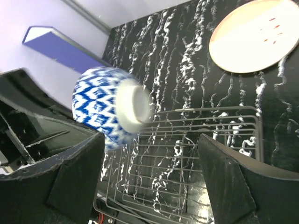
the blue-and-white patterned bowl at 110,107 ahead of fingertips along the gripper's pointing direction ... 0.051 m
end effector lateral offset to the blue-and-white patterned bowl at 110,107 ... left: 0.043 m
